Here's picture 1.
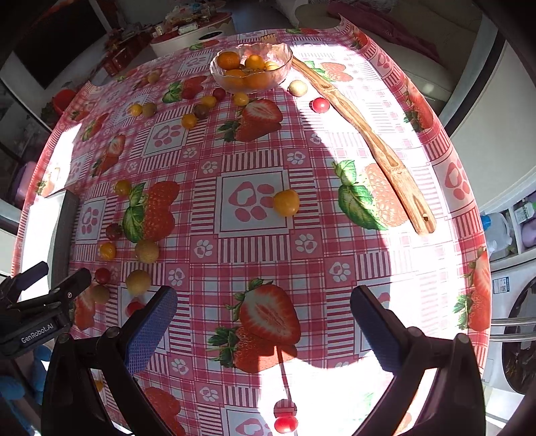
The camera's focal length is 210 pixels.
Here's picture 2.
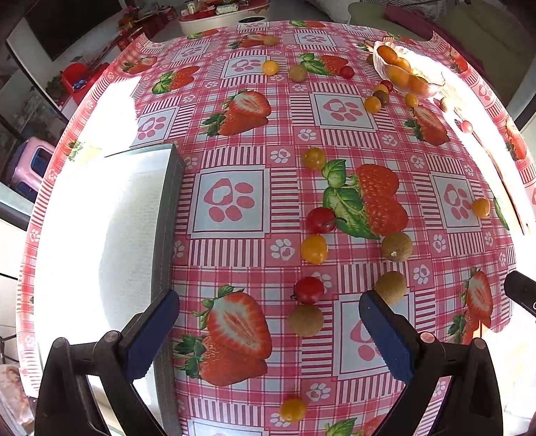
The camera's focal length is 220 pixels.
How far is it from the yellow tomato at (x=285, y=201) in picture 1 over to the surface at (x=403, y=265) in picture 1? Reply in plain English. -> I'd say 132 mm.
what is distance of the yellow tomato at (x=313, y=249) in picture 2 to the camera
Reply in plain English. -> Roughly 157 mm from the viewpoint.
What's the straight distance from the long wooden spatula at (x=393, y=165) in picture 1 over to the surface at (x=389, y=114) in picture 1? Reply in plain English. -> About 99 mm apart.
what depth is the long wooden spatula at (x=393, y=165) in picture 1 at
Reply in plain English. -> Somewhere near 187 mm.
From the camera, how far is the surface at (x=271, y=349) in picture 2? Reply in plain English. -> Maybe 147 mm.
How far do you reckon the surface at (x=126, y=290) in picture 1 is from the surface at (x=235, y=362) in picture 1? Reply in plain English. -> Roughly 143 mm.
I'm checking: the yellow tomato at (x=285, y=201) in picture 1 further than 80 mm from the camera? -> Yes.
